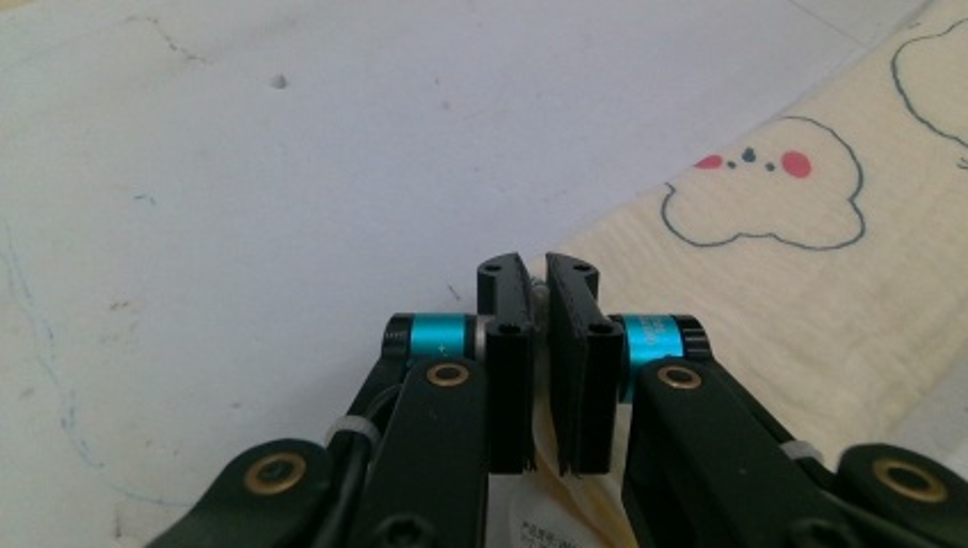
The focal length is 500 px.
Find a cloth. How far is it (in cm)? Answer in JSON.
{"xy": [797, 245], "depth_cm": 13.7}
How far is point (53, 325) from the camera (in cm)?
12.5
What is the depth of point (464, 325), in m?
0.085
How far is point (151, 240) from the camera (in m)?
0.138
